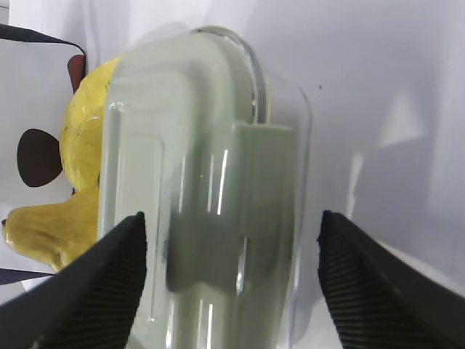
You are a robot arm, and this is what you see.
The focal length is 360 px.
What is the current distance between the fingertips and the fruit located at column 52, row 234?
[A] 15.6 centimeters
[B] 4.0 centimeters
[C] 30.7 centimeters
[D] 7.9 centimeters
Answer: A
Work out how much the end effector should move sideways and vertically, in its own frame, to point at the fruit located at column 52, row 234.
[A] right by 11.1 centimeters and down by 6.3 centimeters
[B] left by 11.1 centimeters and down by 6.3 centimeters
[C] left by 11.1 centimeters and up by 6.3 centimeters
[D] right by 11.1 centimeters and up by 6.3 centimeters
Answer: B
